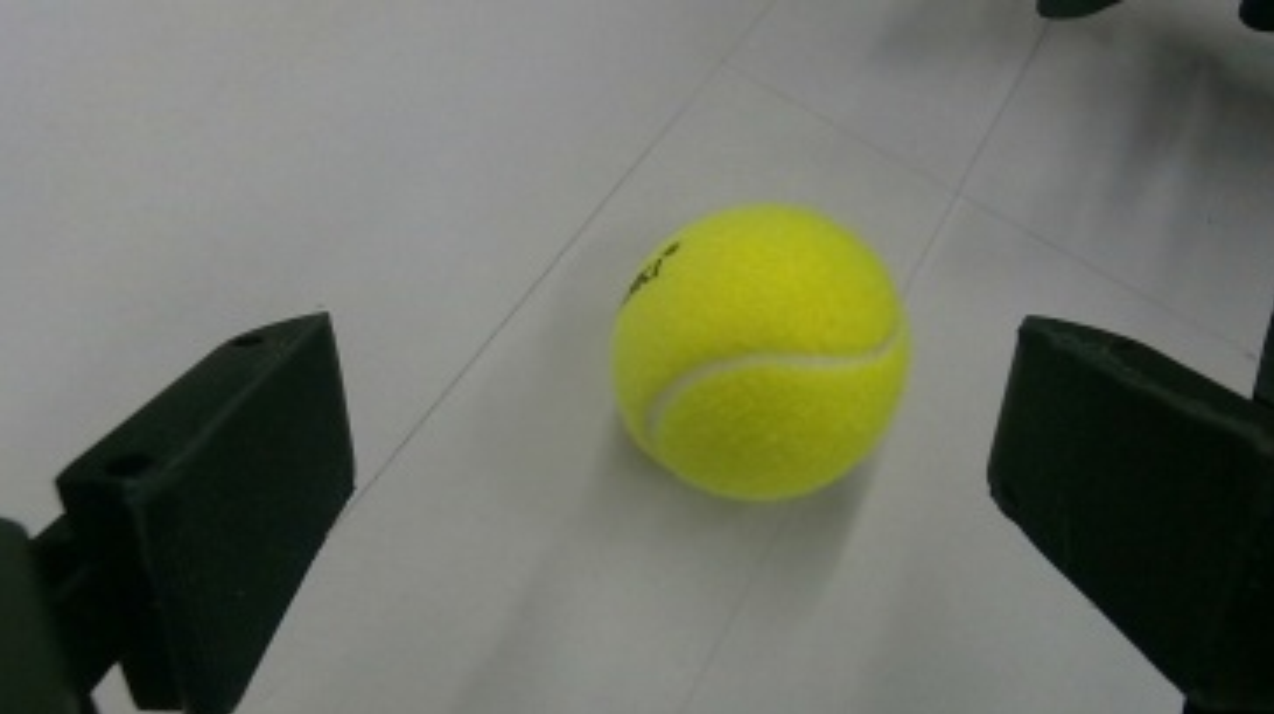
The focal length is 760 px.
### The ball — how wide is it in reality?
roughly 2.4 in

